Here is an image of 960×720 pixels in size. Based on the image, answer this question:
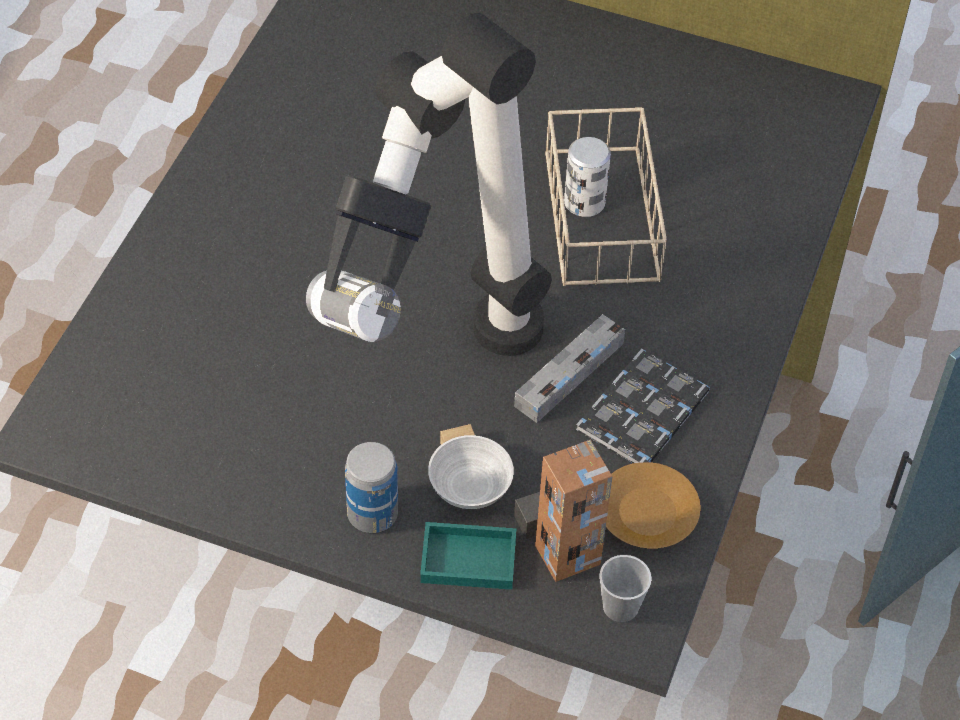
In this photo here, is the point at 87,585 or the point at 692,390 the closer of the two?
the point at 692,390

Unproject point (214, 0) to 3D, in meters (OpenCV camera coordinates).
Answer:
(-0.621, -0.841, 4.706)

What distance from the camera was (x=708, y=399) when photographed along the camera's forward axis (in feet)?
9.813

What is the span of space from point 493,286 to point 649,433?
1.026ft

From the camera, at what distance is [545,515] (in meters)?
2.731

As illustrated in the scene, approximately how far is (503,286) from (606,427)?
10.05 inches

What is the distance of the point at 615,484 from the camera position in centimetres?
287.6

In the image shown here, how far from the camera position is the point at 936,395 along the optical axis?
3166mm

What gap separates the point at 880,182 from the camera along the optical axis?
4405mm

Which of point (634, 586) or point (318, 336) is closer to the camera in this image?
point (634, 586)

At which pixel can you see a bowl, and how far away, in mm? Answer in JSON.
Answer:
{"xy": [470, 471], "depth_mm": 2897}

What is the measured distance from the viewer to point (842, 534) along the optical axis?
12.611ft

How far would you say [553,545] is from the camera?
107.95 inches

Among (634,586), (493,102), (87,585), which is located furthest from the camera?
(87,585)

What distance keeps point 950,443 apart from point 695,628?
0.639 m

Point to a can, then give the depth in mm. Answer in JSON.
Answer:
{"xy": [587, 176], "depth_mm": 3126}

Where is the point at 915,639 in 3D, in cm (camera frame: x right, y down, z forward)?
(80.3, 51.5, 370.8)

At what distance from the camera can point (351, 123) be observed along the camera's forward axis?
10.889 ft

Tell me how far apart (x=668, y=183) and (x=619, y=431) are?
514mm
